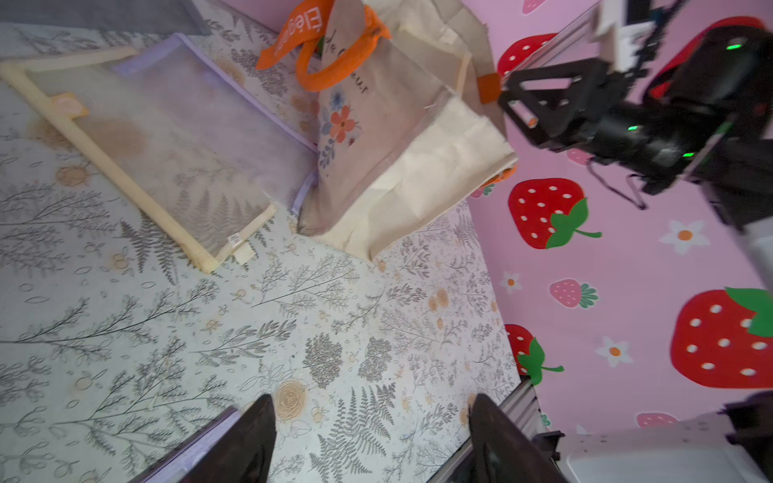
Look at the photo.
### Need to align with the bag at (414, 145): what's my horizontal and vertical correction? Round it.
4 centimetres to the right and 5 centimetres up

